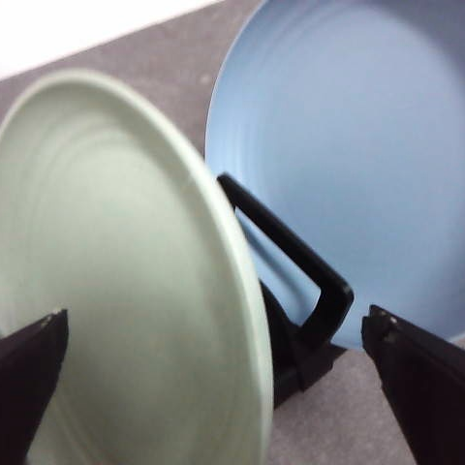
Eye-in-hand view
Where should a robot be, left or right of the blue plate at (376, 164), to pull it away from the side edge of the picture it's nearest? Left.
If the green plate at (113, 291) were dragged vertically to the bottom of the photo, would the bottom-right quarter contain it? No.
